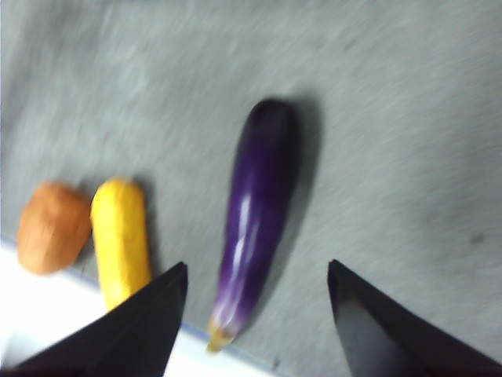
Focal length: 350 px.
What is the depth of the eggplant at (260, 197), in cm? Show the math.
Real size: about 17.9 cm
Endpoints: (237, 335), (277, 100)
Size in the image = sqrt((277 - 237)^2 + (335 - 100)^2) = 238 px
Distance from the camera = focal length * real size / size in the image = 350 * 17.9 / 238 = 26.3 cm
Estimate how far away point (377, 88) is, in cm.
26.2
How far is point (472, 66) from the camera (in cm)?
23.7
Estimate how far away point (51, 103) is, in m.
0.43
